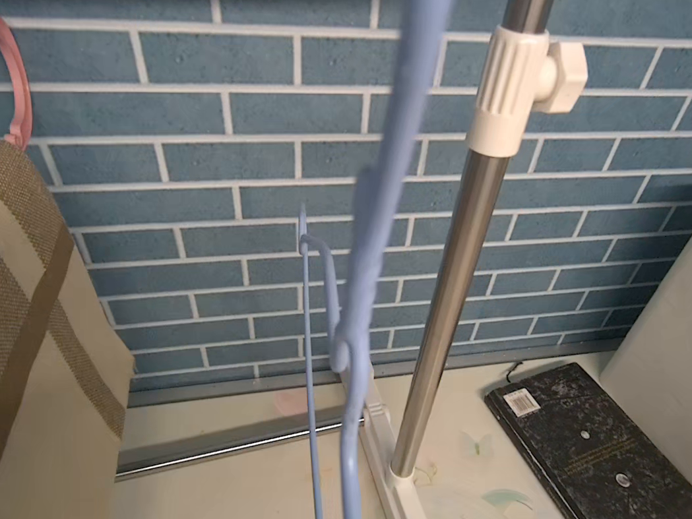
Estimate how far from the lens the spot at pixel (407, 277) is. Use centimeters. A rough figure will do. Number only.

56

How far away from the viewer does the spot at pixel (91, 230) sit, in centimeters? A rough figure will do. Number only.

45

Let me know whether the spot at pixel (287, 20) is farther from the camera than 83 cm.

no

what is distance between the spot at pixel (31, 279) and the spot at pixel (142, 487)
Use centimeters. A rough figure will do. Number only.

27

